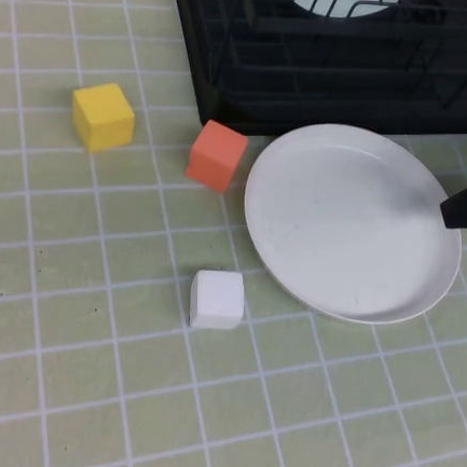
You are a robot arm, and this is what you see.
1. would the orange cube be more than 0.07 m across
No.
2. the white plate at <347, 229> how wide
Approximately 0.196 m.
3. Which object has the greater depth, the rack or the orange cube?
The rack.
4. Distance, the rack at <440, 56> to the orange cube at <218, 149>?
Approximately 0.308 m.
